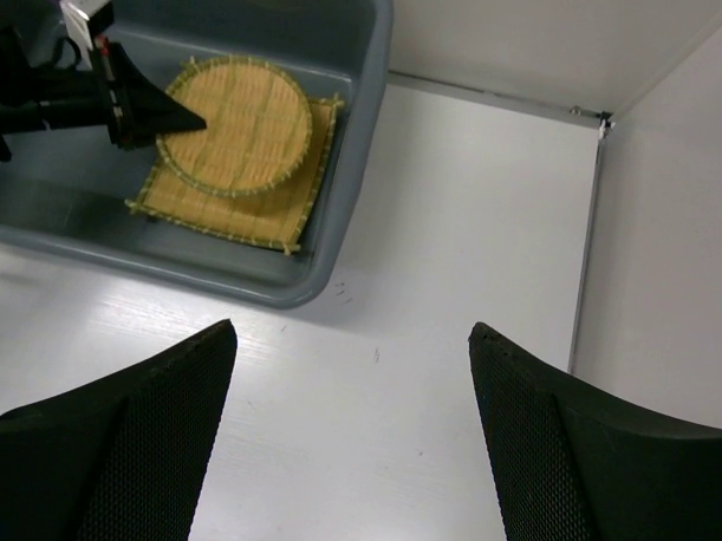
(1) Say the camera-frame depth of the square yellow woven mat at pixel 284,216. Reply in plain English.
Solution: About 58.0 cm from the camera.
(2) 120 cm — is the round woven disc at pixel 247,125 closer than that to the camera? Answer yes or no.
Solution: yes
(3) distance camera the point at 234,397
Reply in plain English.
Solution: 55.6 cm or so.
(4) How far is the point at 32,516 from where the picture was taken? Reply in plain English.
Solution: I'd estimate 6.4 cm.
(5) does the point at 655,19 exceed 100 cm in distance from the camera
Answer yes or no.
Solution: no
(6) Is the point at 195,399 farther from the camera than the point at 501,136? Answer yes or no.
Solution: no
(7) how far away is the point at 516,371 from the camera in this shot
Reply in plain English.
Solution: Depth: 10.0 cm.
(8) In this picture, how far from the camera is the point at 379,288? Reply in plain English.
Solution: Close to 58.4 cm.
